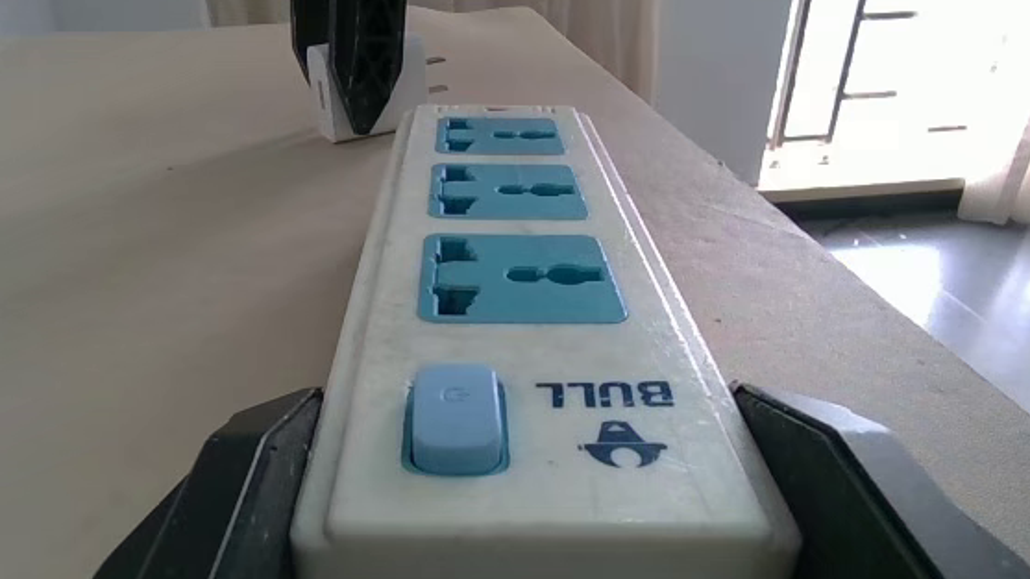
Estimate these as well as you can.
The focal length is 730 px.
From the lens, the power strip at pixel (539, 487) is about 3.3 inches away.
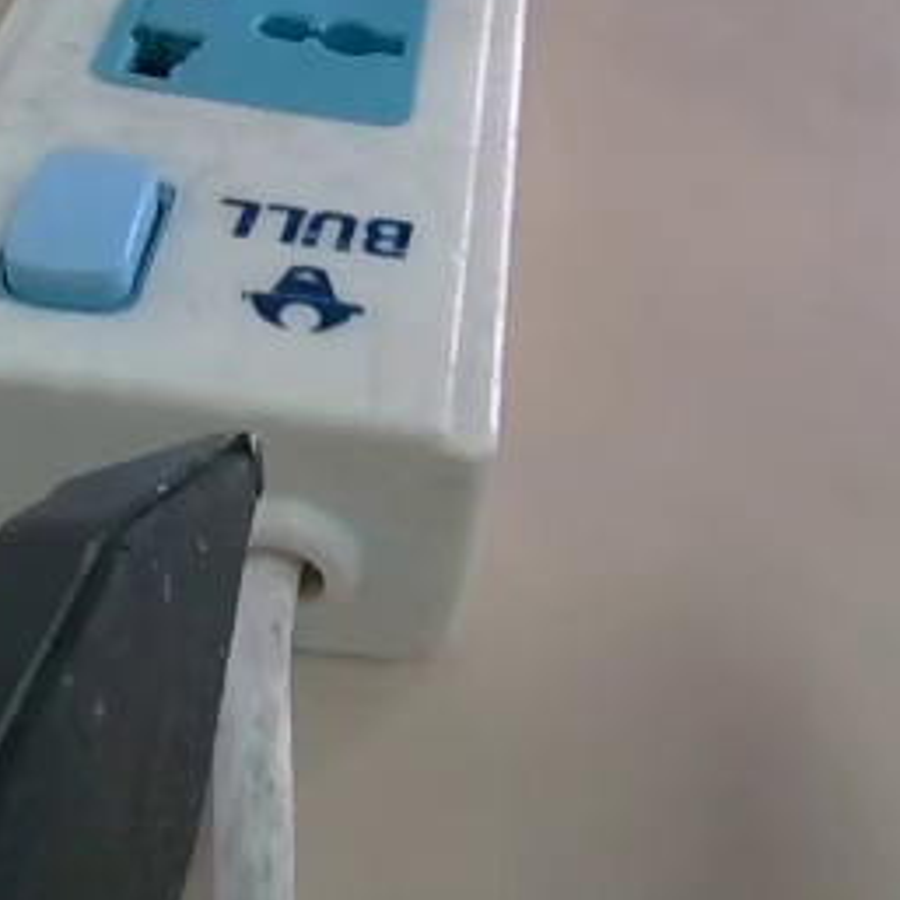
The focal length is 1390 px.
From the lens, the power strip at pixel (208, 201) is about 5.3 inches away.
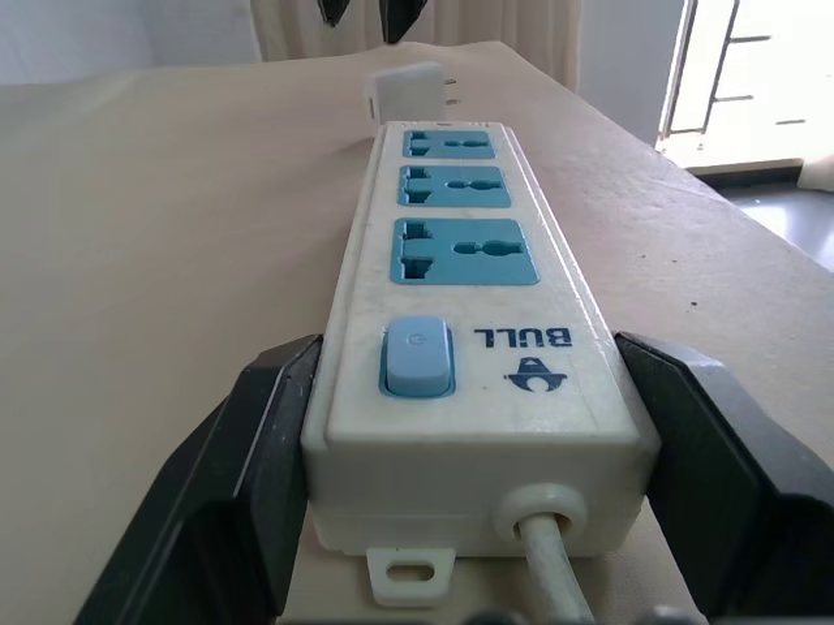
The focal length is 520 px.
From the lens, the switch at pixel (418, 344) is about 3.6 inches away.
